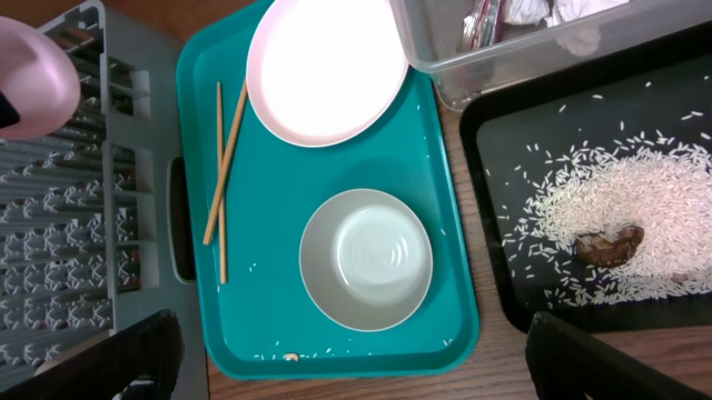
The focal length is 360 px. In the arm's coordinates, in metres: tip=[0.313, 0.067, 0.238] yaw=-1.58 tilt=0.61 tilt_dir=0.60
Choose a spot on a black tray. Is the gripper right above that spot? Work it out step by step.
Black tray: at (490, 167)
Going straight down, the gripper lands at: (455, 254)
Error right in the image ~ 0.029 m
Error up in the image ~ 0.075 m
Image right, in the arm's axes = (cos(yaw), sin(yaw)) = (cos(-1.58), sin(-1.58)) = (-0.009, -1.000)
Image up, in the arm's axes = (-sin(yaw), cos(yaw)) = (1.000, -0.009)
Move = error right * image right + error up * image up = 0.029 * (-0.009, -1.000) + 0.075 * (1.000, -0.009) = (0.075, -0.030) m
Target = tip + move = (0.313, 0.067) + (0.075, -0.030) = (0.388, 0.037) m
Length of the move = sqrt(0.075**2 + (-0.030)**2) = 0.081 m
Lined up (within 0.02 m)? 0.081 >= 0.02, so no
